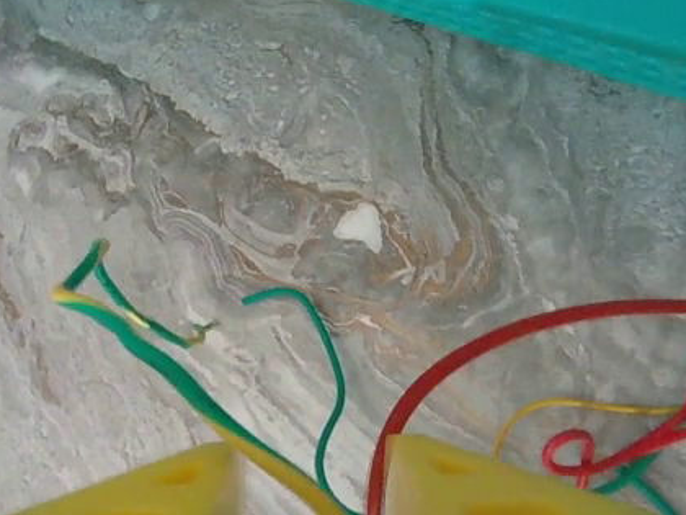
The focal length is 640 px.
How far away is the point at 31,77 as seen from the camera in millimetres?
355

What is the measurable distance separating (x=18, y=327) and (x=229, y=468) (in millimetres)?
271

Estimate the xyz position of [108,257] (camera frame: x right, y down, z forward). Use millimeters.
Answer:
(-112, 0, 299)

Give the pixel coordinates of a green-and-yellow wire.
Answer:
(169, 375)

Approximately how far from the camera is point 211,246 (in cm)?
27.8

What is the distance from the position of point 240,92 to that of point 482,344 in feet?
0.52

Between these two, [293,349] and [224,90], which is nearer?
[293,349]

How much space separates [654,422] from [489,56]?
0.14 meters

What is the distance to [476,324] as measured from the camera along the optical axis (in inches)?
8.98

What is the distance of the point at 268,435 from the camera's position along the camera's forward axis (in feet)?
0.81

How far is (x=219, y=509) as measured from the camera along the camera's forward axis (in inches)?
2.97

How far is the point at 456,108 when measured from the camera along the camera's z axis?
25.1 centimetres

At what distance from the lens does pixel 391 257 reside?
246mm

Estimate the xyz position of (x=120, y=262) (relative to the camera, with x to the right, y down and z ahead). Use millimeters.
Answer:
(-105, 2, 296)

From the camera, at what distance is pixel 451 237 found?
0.784 ft

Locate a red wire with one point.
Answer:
[520,334]

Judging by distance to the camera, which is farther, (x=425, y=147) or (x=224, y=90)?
(x=224, y=90)

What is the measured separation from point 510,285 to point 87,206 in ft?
0.68

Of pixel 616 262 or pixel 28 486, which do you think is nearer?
pixel 616 262

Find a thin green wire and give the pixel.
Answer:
(340, 380)
